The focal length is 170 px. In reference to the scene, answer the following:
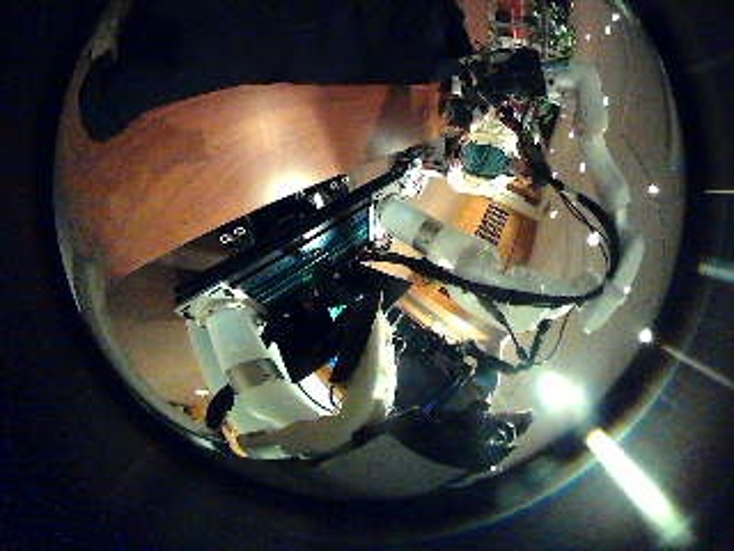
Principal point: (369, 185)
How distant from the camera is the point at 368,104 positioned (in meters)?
0.230

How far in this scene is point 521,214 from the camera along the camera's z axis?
475.2 cm

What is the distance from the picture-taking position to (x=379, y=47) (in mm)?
191

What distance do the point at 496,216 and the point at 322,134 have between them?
21.940ft

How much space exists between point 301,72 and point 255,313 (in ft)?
1.413

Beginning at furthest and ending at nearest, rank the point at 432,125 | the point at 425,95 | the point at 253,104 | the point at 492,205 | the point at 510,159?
the point at 492,205, the point at 510,159, the point at 432,125, the point at 425,95, the point at 253,104

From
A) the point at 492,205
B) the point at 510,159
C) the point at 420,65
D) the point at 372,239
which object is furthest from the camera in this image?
the point at 492,205

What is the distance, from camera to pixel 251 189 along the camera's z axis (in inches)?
6.30

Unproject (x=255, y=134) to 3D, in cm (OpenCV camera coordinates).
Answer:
(-10.9, -4.9, 14.4)

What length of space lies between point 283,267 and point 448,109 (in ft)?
1.703

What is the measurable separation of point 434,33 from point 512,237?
650.1 cm

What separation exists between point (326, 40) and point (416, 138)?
0.261m

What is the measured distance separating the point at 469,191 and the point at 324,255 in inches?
45.09

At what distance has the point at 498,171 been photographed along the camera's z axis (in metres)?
0.989

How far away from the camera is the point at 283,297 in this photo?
323 mm

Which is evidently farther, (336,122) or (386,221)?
(386,221)

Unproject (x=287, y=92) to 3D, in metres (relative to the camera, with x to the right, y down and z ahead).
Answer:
(-0.081, -0.092, 0.150)

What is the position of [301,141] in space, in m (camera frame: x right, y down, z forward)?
(-0.076, -0.050, 0.183)

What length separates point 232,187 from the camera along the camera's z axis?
144 millimetres

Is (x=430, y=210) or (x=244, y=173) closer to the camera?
(x=244, y=173)

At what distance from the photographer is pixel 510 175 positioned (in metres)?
0.969

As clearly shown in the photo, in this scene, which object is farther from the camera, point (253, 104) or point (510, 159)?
point (510, 159)

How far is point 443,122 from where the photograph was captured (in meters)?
0.423
